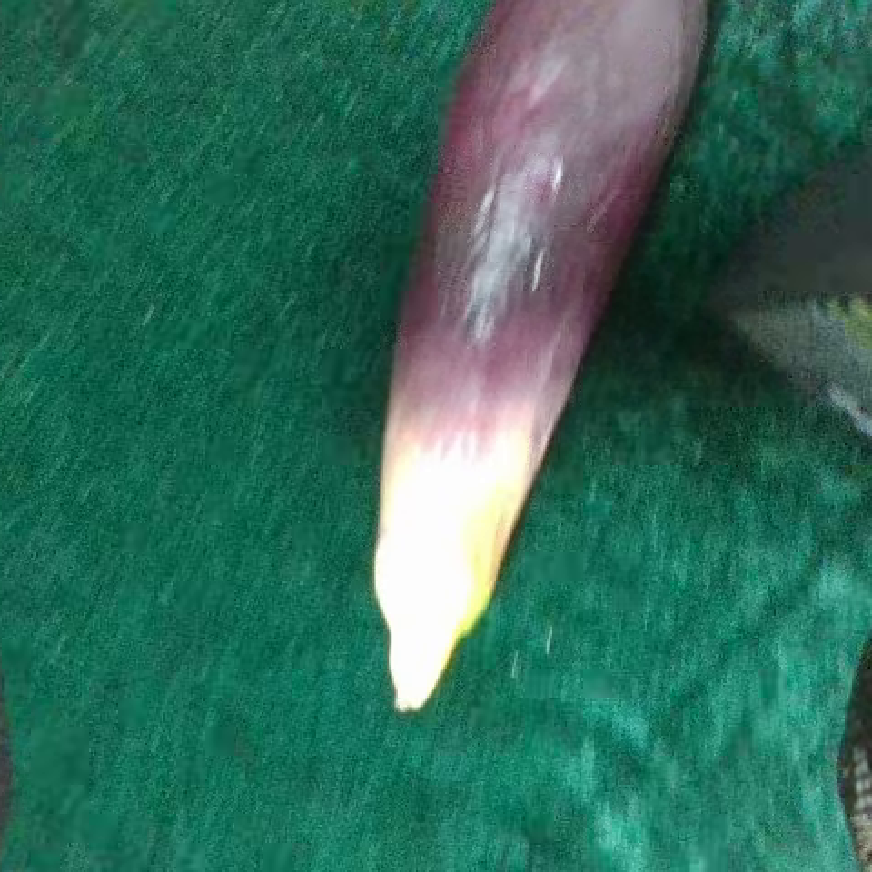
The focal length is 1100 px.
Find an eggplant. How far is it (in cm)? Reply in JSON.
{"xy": [516, 309], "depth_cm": 23.1}
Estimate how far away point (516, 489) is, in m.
0.241
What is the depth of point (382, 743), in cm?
26.7
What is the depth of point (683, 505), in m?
0.265
